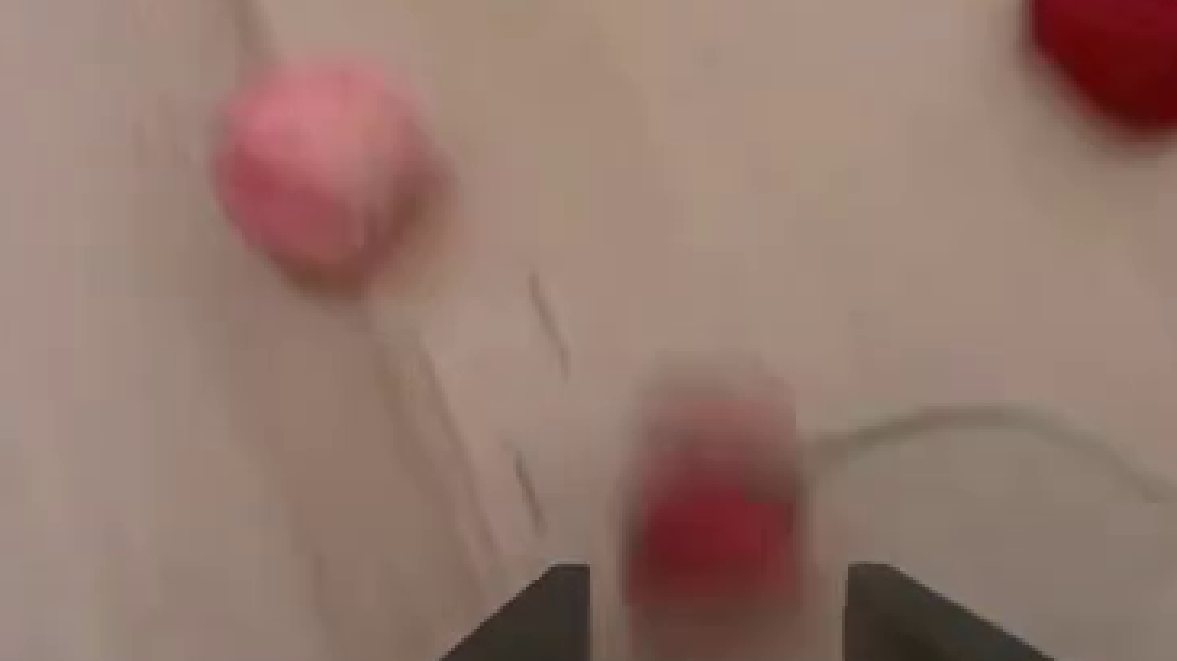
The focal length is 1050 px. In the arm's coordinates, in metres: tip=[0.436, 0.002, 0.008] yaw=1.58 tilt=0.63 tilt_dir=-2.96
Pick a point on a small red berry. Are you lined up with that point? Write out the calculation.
Small red berry: pixel (714, 517)
Going straight down, the gripper lands at: (739, 611)
Offset right in the picture: about -0.003 m
Offset up in the picture: about 0.011 m
Picture right, in the arm's axes = (cos(yaw), sin(yaw)) = (cos(1.58), sin(1.58)) = (-0.009, 1.000)
Picture up, in the arm's axes = (-sin(yaw), cos(yaw)) = (-1.000, -0.009)
Move = offset right * picture right + offset up * picture up = -0.003 * (-0.009, 1.000) + 0.011 * (-1.000, -0.009) = (-0.011, -0.003) m
Goal = tip + move = (0.436, 0.002) + (-0.011, -0.003) = (0.425, -0.001) m
Distance to move = sqrt((-0.011)^2 + (-0.003)^2) = 0.011 m
Lined up (within 0.02 m)? 0.011 < 0.02, so yes
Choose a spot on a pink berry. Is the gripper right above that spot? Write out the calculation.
Pink berry: pixel (320, 162)
Going straight down, the gripper lands at: (739, 611)
Offset right in the picture: about -0.049 m
Offset up in the picture: about 0.051 m
Picture right, in the arm's axes = (cos(yaw), sin(yaw)) = (cos(1.58), sin(1.58)) = (-0.009, 1.000)
Picture up, in the arm's axes = (-sin(yaw), cos(yaw)) = (-1.000, -0.009)
Move = offset right * picture right + offset up * picture up = -0.049 * (-0.009, 1.000) + 0.051 * (-1.000, -0.009) = (-0.051, -0.049) m
Goal = tip + move = (0.436, 0.002) + (-0.051, -0.049) = (0.385, -0.047) m
Distance to move = sqrt((-0.051)^2 + (-0.049)^2) = 0.071 m
Lined up (within 0.02 m)? 0.071 >= 0.02, so no
